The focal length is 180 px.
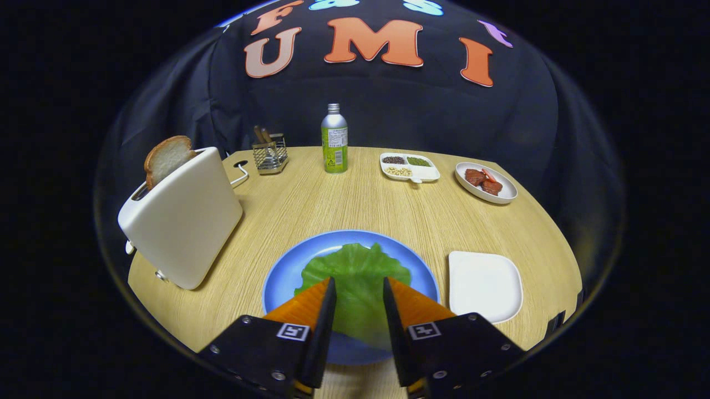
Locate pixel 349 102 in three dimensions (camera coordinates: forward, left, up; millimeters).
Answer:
(605, 40, 475)

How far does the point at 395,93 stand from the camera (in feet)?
1.814

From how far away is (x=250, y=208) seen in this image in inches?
13.77

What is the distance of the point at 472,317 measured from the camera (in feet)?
0.203

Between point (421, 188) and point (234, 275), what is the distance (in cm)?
45.0

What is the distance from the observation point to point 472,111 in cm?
54.0

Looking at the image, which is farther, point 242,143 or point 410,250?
point 242,143

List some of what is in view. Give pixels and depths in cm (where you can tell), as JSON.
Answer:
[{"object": "blue plate", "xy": [283, 277], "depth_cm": 19.9}, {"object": "toaster", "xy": [183, 221]}, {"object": "bread slice", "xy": [165, 158]}]

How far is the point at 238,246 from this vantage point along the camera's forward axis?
26.1 cm

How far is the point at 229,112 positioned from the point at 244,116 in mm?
118

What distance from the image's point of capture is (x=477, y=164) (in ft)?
1.650

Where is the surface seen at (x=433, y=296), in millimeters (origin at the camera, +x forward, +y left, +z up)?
(177, -87, -121)

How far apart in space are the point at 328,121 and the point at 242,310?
46.3cm

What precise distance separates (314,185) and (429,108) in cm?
56.3

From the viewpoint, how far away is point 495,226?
313 millimetres

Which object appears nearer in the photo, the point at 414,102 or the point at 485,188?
the point at 485,188

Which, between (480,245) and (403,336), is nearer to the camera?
(403,336)

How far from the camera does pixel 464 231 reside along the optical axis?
0.306 m
